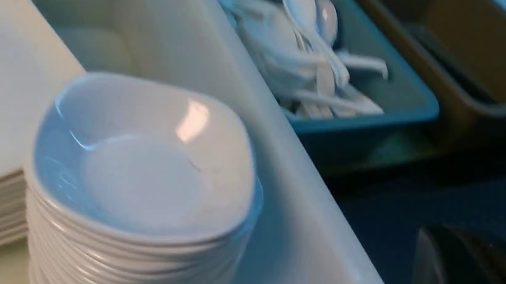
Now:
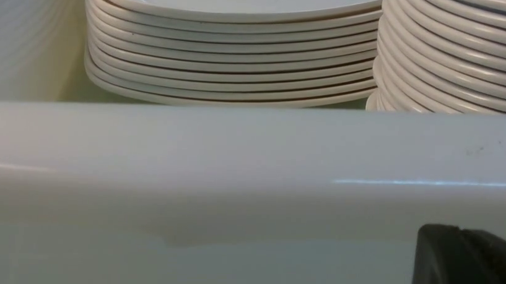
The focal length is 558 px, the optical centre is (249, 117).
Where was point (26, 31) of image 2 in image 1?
out of view
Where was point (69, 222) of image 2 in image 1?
out of view
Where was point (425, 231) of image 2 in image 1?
on the gripper
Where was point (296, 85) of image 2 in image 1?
out of view
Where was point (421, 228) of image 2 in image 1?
on the gripper
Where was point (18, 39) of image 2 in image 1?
out of view
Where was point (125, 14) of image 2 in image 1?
out of view
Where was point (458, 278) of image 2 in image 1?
on the gripper
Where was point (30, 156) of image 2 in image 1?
out of view
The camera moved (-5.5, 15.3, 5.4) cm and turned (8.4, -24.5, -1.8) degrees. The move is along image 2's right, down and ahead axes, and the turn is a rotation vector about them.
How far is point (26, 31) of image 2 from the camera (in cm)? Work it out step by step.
Same point in image 1: out of view, so can't triangulate
Depth ≈ 31.4 cm
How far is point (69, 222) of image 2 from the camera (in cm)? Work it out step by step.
Same point in image 1: out of view, so can't triangulate
Depth ≈ 12.1 cm
